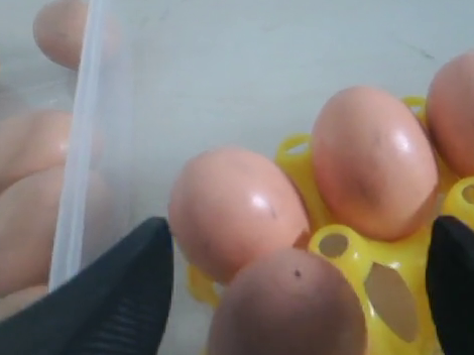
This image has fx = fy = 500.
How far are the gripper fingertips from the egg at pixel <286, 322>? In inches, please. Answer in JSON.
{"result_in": 0.9}
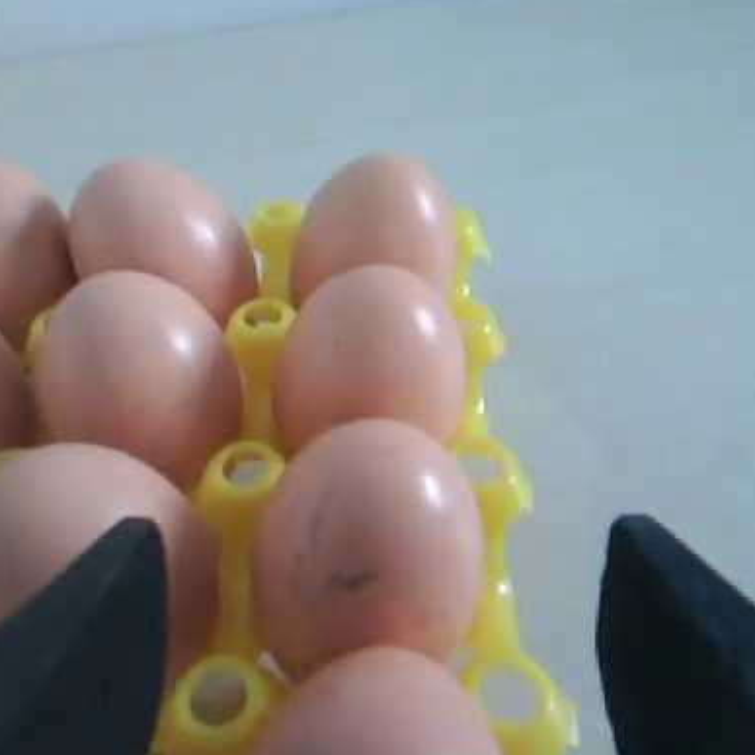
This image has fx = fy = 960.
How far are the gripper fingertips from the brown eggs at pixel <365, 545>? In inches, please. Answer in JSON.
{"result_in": 1.7}
